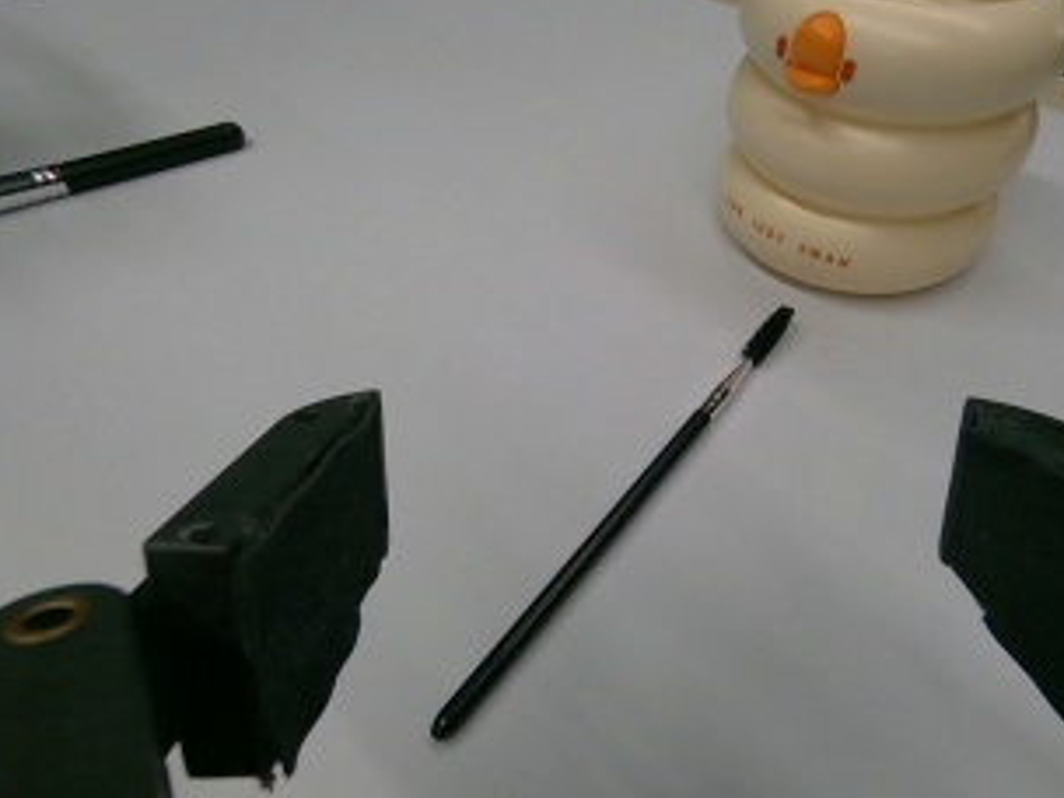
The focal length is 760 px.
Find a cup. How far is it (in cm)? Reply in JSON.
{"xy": [894, 120], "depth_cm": 22.0}
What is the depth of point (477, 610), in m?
0.188
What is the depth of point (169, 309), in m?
0.270
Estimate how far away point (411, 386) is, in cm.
24.2
